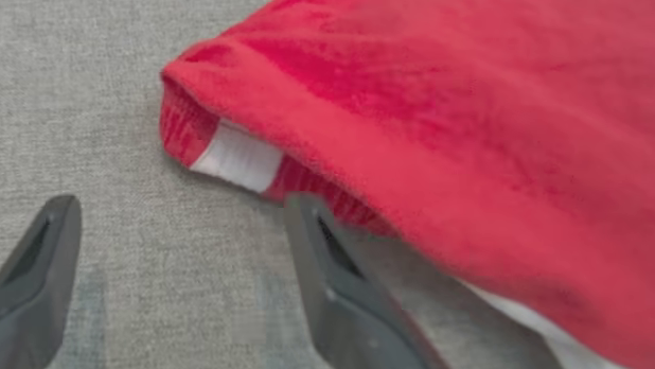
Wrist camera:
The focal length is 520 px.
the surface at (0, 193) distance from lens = 0.129 m.
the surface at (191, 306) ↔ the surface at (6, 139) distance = 0.074 m.
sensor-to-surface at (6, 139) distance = 0.136 m.
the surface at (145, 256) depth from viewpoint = 0.134 m.
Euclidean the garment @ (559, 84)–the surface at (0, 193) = 0.145 m.
